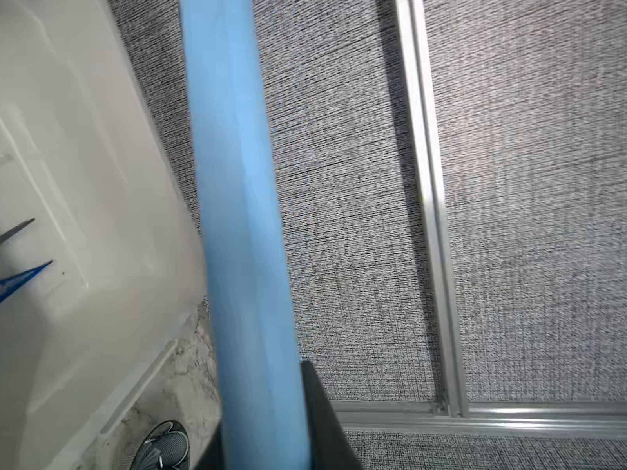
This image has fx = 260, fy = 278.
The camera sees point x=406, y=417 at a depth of 0.577 meters.
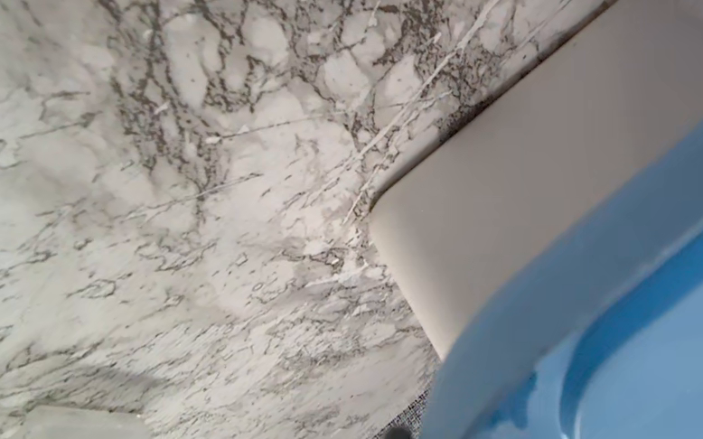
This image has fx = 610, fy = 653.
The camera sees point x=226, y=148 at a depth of 0.194 meters.
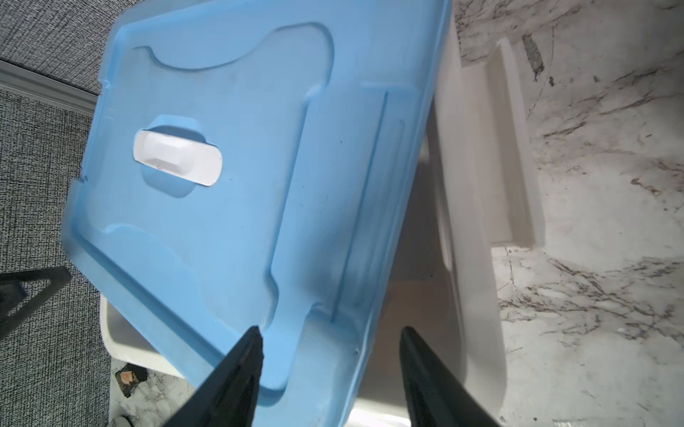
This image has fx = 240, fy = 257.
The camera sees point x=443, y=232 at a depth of 0.113 meters.
